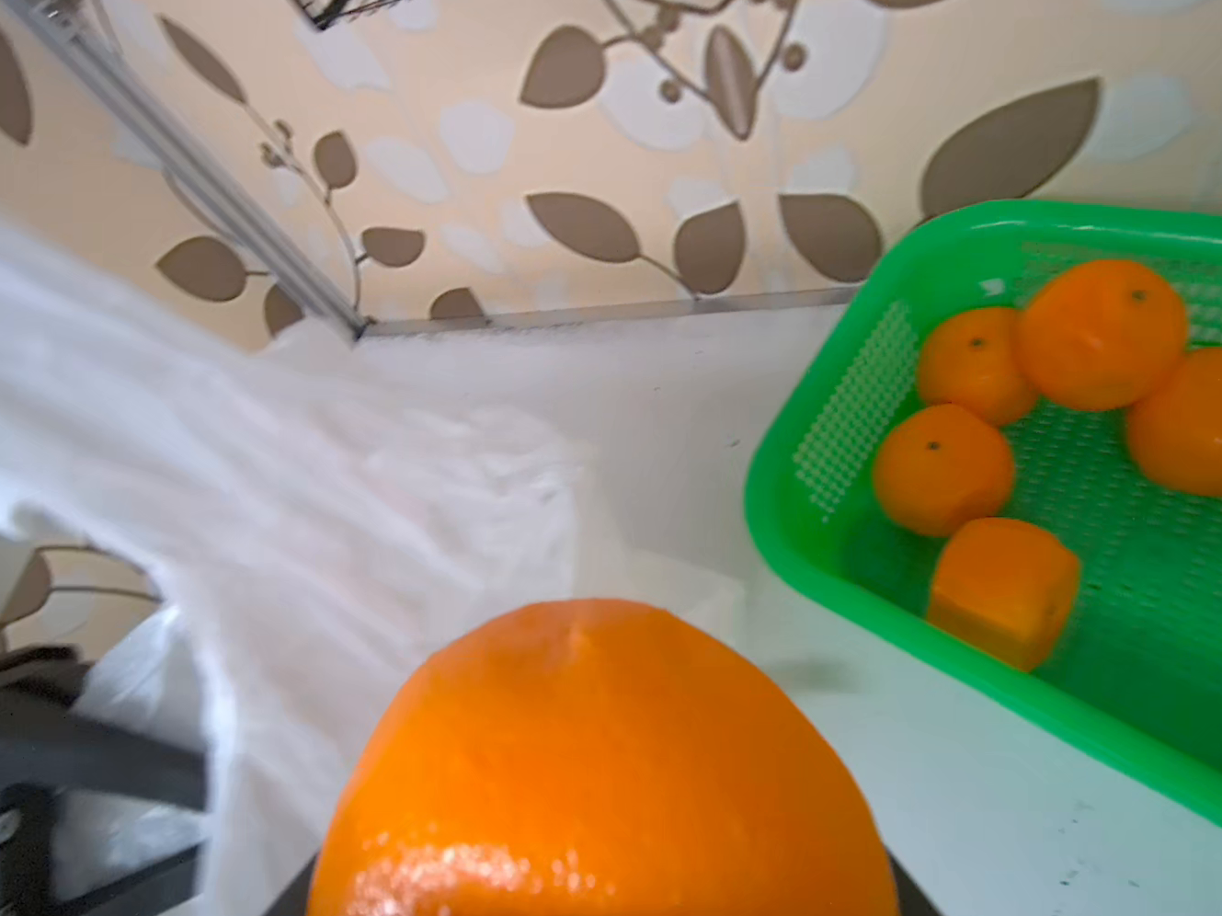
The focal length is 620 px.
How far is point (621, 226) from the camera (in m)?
0.56
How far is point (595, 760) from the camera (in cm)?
6.5
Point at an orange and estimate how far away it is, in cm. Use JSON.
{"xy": [606, 872], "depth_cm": 6.0}
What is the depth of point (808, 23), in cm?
38.7
